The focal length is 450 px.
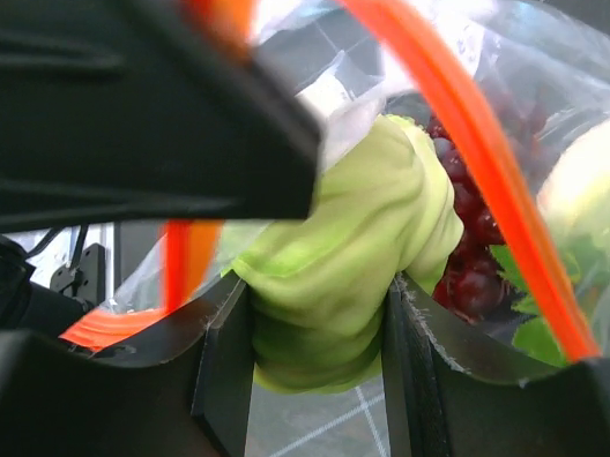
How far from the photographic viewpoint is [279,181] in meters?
0.071

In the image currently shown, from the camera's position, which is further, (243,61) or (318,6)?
(318,6)

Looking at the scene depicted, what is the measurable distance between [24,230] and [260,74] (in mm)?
40

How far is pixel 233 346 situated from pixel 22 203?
0.186ft

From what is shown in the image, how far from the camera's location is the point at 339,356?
129 mm

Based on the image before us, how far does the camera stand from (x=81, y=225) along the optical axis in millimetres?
68

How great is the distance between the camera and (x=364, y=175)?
0.116m

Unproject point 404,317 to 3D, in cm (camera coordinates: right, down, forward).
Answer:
(2.4, 2.2, 10.9)

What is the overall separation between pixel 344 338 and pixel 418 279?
3.0 cm

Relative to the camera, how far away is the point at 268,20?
0.515 metres

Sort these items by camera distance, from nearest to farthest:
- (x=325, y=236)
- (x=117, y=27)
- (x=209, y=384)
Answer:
1. (x=117, y=27)
2. (x=209, y=384)
3. (x=325, y=236)

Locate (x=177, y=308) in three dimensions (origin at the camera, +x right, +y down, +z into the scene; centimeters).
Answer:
(-3.0, 1.9, 11.0)

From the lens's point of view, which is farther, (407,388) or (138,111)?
(407,388)

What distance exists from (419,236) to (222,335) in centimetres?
6.2

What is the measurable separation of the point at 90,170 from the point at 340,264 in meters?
0.065

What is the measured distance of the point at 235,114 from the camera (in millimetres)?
64

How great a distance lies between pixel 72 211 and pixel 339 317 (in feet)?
0.243

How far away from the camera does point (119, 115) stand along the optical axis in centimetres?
6.1

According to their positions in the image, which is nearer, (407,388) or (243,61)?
(243,61)

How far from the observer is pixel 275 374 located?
0.134m

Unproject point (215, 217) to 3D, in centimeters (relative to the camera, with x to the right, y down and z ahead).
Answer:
(-1.4, -0.2, 7.2)

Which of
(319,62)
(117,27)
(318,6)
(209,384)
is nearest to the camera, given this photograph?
(117,27)

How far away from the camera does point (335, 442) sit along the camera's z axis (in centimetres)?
25.5
